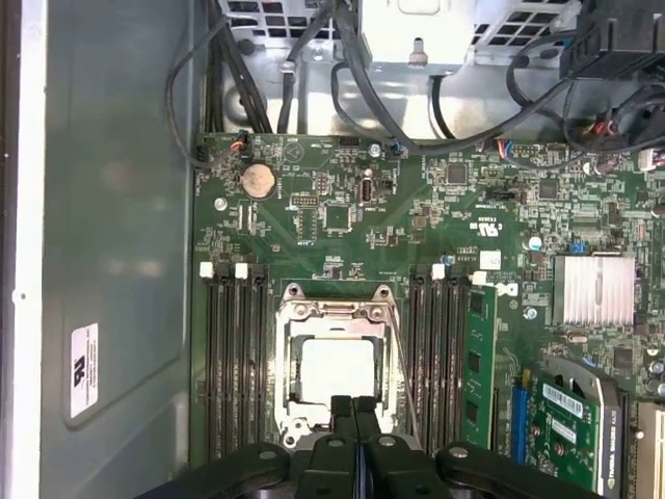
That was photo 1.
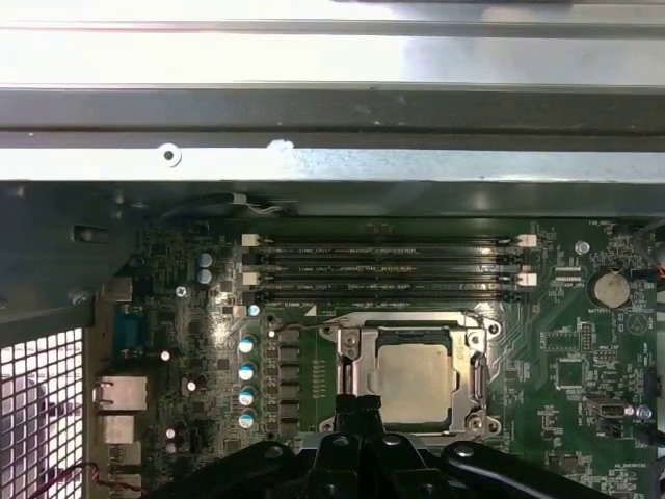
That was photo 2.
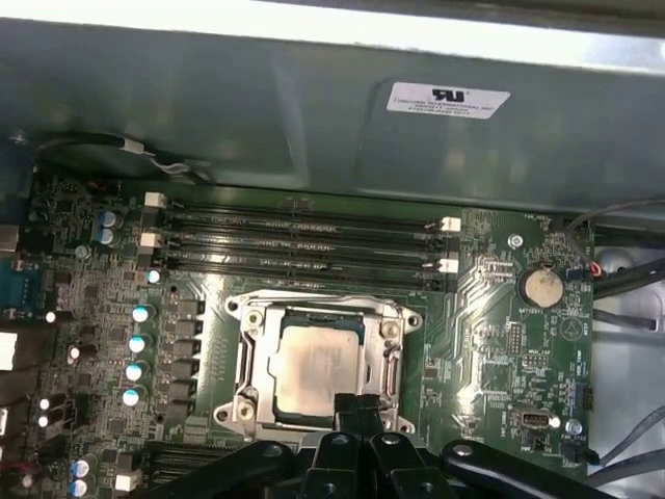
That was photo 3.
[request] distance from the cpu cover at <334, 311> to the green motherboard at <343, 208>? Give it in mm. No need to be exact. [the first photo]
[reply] approx. 63 millimetres
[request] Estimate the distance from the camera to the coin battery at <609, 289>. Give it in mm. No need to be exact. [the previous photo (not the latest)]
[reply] approx. 229 millimetres
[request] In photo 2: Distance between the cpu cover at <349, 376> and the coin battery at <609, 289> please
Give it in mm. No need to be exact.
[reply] approx. 153 millimetres
